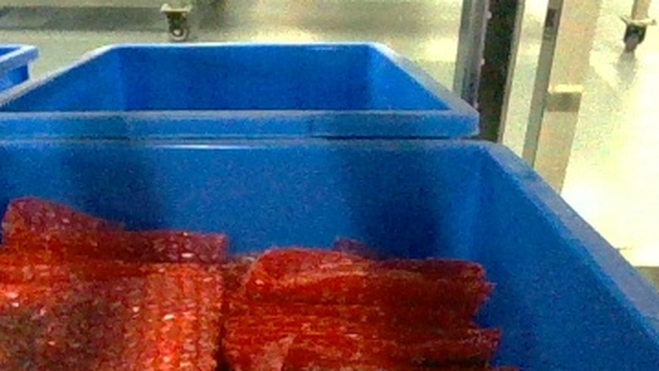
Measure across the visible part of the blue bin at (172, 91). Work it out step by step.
Actual span ≈ 35.0 cm
Endpoints: (8, 91), (448, 91)
Span in the image = 448 - 8 = 440 px
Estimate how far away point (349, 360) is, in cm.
37.7
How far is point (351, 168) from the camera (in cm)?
48.2
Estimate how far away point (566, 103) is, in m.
0.746
